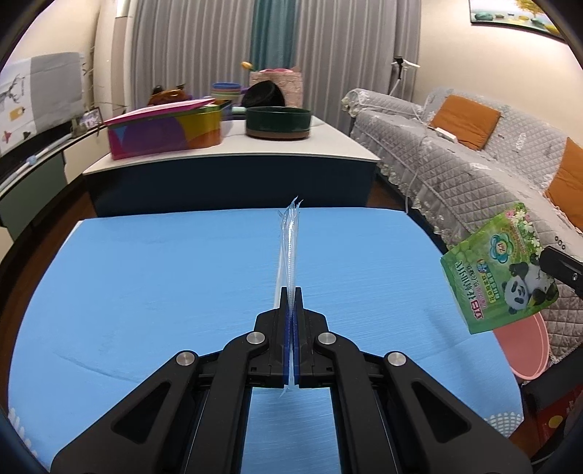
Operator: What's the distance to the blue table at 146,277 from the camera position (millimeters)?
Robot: 244 mm
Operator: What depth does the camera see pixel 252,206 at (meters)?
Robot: 0.392 m
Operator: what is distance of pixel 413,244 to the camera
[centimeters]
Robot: 34.4 cm
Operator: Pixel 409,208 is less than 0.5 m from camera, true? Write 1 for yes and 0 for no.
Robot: 0
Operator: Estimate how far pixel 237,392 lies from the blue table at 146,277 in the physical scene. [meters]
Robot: 0.260 m
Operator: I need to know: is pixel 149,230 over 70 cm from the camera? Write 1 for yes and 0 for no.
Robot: 0
